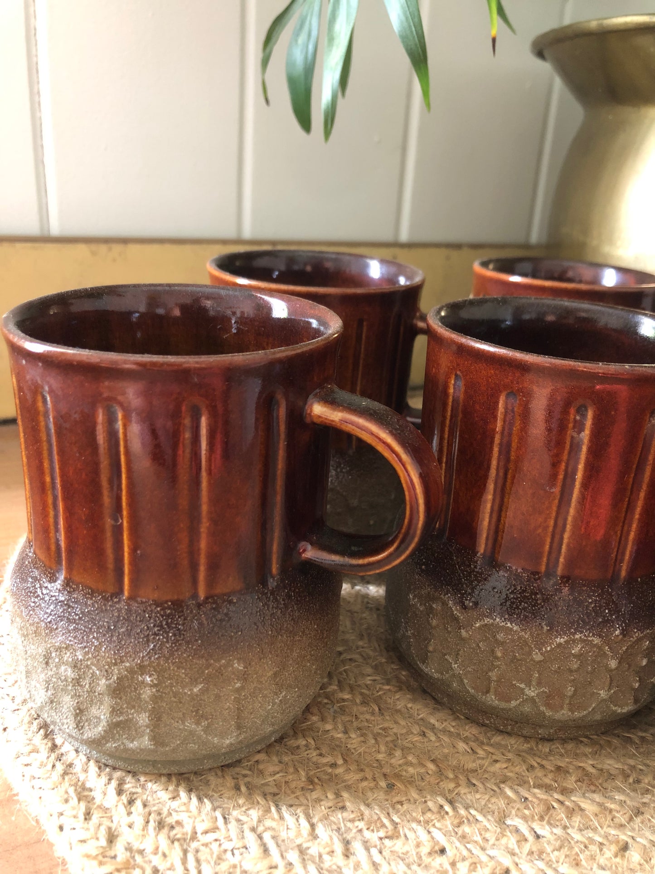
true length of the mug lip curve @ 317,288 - 7.2 centimeters.
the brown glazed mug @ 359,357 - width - 7.5 centimeters.
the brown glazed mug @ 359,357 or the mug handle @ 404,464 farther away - The brown glazed mug.
